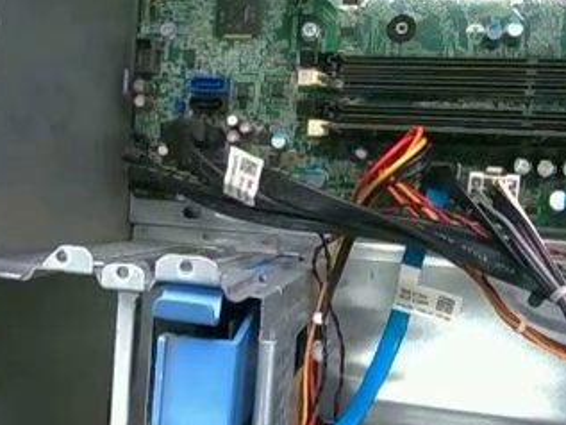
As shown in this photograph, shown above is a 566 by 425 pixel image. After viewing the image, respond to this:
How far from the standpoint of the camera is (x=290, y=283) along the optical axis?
22.3 cm

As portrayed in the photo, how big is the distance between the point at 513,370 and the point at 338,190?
11.0 cm

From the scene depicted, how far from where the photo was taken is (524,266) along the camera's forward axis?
24.7 cm

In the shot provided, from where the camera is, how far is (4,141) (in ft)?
0.66

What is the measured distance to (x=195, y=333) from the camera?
0.19 metres

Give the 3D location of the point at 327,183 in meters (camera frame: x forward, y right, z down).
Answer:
(0.316, 0.019, -0.013)

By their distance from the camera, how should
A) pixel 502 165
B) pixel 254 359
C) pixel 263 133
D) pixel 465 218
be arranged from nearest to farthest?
pixel 254 359
pixel 465 218
pixel 502 165
pixel 263 133

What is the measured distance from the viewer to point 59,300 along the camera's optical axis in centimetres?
27.5

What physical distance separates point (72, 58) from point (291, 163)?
0.355 feet

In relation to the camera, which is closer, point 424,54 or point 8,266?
point 8,266

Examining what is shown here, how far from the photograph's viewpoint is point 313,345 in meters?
0.27

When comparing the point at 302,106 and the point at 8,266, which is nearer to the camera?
the point at 8,266

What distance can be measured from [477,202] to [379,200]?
0.04m

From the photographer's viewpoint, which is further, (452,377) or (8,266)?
(452,377)

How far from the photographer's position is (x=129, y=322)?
0.618 feet

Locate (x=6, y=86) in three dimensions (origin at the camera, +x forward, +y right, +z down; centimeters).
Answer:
(20.0, -8.1, -3.7)

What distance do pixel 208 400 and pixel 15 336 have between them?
0.292 feet

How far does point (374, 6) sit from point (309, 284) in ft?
0.42

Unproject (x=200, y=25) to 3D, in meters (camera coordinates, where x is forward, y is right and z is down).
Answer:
(0.325, -0.038, -0.085)

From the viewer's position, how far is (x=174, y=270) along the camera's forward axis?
0.18m

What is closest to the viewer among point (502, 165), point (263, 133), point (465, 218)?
point (465, 218)

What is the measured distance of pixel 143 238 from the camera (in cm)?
34.1

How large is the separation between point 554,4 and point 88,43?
0.612ft
